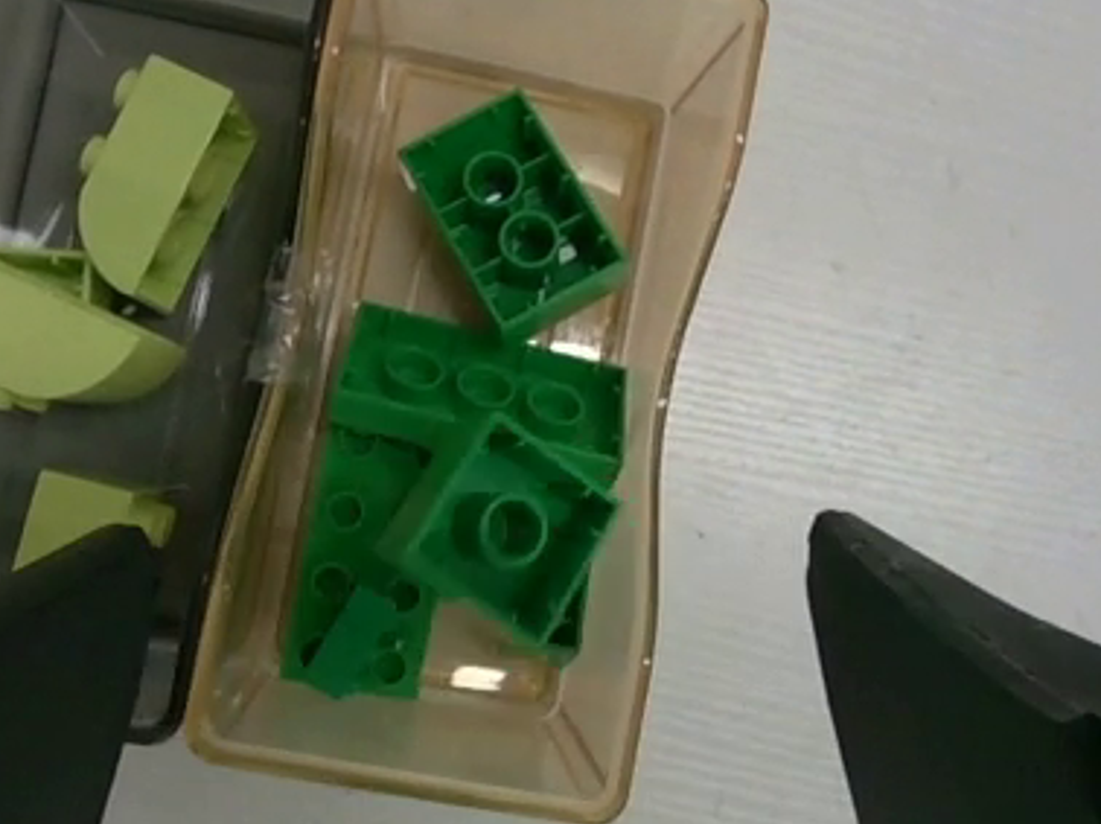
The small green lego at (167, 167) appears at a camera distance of 23.4 centimetres.
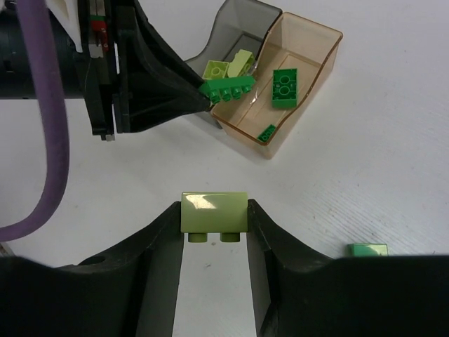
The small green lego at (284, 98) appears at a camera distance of 35.5 centimetres.
